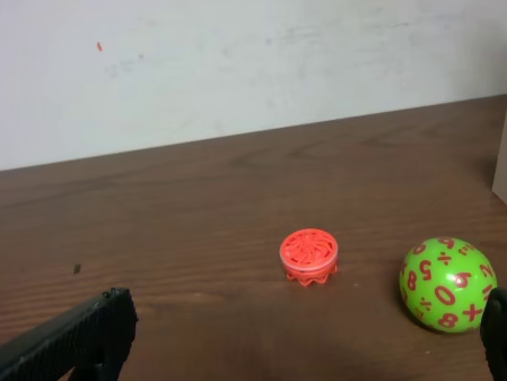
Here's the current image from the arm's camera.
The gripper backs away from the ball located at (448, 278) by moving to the left.
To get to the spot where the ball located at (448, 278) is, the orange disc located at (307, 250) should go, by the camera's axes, 8.9 centimeters to the right, 0.1 centimeters down and 8.9 centimeters back.
